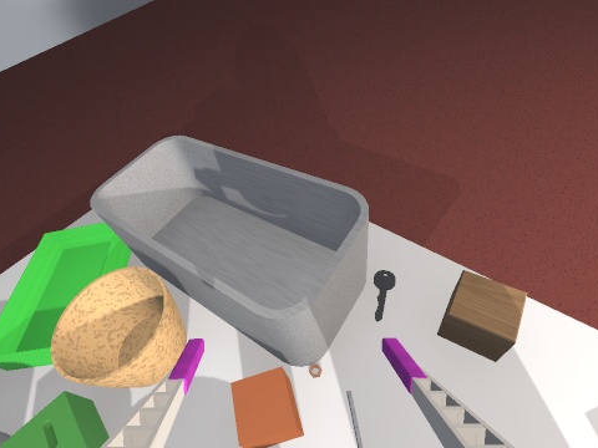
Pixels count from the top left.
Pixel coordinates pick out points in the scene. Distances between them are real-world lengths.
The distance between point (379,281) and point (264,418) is 0.160 meters.
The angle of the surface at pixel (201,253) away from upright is 90 deg.
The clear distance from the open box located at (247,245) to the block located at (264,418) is 0.012 meters.
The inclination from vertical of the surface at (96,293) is 7 deg.
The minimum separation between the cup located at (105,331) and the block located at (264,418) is 0.062 meters.
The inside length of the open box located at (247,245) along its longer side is 0.250 meters.
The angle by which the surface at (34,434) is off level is 0 deg.
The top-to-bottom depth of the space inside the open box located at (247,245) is 0.094 meters.
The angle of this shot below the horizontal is 49 deg.
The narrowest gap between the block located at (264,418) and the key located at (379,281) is 0.092 meters.
